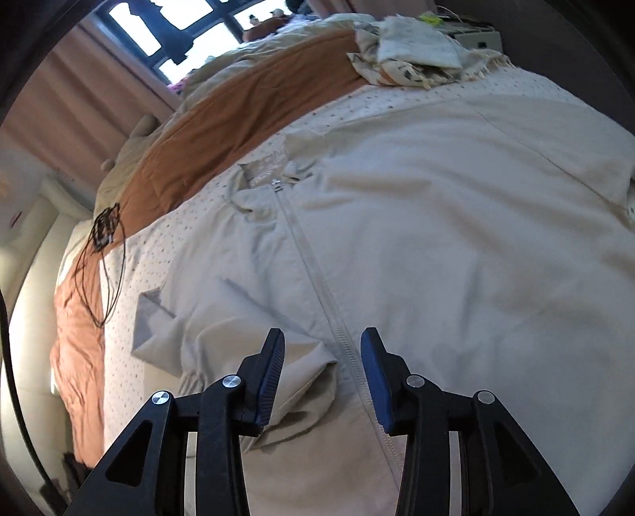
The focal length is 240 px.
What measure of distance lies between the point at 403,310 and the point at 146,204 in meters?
0.636

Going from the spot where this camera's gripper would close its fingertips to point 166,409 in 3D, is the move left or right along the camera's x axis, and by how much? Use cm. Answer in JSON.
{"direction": "left", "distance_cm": 5.2}

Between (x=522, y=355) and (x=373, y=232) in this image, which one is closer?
(x=522, y=355)

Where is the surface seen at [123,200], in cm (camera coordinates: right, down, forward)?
(-57.0, -20.8, 50.7)

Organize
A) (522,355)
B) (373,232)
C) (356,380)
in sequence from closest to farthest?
1. (522,355)
2. (356,380)
3. (373,232)

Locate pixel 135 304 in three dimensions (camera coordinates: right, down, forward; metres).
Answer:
(-0.412, 0.070, 0.422)

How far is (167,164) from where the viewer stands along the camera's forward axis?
48.0 cm

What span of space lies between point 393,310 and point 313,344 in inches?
2.68

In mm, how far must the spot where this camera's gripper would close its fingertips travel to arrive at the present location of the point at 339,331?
73

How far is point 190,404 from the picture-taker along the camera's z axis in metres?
0.068

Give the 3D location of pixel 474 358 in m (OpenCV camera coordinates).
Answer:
(0.104, 0.058, 0.135)

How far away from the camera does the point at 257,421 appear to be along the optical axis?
65 mm

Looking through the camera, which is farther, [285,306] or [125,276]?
[125,276]

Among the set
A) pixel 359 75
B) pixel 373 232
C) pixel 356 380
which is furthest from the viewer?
pixel 359 75

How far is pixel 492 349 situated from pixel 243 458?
0.754ft

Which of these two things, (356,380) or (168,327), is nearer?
(356,380)

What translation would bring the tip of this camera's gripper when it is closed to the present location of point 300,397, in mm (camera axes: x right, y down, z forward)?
(-16, 53, 28)

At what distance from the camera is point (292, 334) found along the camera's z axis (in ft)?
0.652

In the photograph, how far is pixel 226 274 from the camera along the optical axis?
0.299 metres

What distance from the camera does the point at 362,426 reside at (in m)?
0.150

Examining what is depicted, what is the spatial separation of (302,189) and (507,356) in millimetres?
297

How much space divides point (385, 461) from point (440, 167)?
28.1 centimetres

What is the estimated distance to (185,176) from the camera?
49.5 centimetres

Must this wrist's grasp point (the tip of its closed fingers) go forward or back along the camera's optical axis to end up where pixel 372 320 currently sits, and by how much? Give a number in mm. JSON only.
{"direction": "forward", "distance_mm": 62}

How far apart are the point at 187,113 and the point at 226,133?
146 millimetres

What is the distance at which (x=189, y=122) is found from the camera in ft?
1.503

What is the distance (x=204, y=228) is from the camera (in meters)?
0.379
